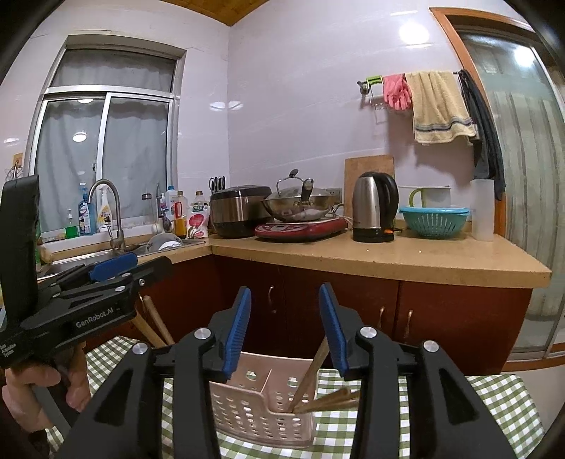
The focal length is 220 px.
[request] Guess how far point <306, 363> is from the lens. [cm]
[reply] ~22.8 centimetres
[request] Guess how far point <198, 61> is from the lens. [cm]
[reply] ~124.0 centimetres
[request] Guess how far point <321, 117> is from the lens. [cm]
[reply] ~107.2 centimetres
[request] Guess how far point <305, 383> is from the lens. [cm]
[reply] ~17.0 centimetres
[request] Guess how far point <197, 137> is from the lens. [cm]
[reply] ~136.8 centimetres
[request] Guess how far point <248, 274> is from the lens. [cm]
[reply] ~75.9 centimetres
